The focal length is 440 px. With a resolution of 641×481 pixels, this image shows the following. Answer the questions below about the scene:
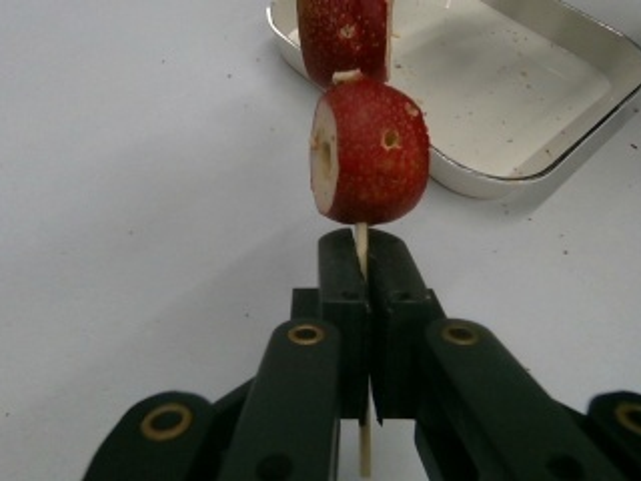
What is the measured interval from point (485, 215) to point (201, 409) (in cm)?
14.3

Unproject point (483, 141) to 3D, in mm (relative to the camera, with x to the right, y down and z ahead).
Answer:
(72, -43, 191)

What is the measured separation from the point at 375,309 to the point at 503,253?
0.321 feet

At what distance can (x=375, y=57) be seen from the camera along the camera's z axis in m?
0.097

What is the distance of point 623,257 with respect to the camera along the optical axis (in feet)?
0.550

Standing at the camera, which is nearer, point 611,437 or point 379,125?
point 611,437

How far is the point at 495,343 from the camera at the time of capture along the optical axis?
0.069 meters

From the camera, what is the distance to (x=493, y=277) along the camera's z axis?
0.156 m

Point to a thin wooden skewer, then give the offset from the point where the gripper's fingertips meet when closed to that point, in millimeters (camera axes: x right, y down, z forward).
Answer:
[361, 245], offset (1, -6, -20)

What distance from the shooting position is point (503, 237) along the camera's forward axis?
0.547ft

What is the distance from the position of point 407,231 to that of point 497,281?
3.6 centimetres

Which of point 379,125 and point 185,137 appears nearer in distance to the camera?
point 379,125

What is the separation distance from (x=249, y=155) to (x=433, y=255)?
0.269ft

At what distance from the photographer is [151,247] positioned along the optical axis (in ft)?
0.483

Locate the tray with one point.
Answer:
(537, 159)

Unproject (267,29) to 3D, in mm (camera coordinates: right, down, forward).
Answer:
(-28, -110, 225)

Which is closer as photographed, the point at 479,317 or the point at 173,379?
the point at 173,379

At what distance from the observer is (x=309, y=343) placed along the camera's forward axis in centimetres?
6.9

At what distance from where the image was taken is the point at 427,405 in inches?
2.86
